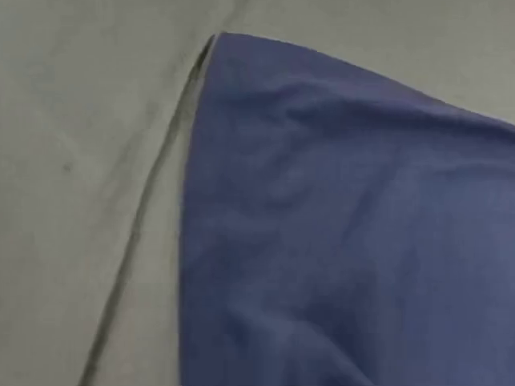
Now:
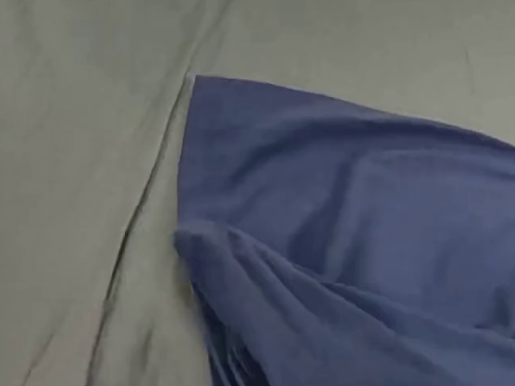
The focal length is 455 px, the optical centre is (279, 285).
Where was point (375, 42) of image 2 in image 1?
[440, 62]
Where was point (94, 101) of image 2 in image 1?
[20, 149]
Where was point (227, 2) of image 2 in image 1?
out of view
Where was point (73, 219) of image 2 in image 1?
out of view
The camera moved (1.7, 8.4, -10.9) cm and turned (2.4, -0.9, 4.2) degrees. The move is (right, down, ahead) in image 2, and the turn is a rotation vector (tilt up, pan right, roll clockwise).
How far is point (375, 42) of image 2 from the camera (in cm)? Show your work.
Same point in image 1: (440, 62)
Lens distortion: too large to triangulate
Estimated depth ≈ 42.5 cm
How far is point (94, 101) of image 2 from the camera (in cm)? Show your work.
Same point in image 1: (20, 149)
Lens distortion: too large to triangulate
Estimated depth ≈ 28.2 cm
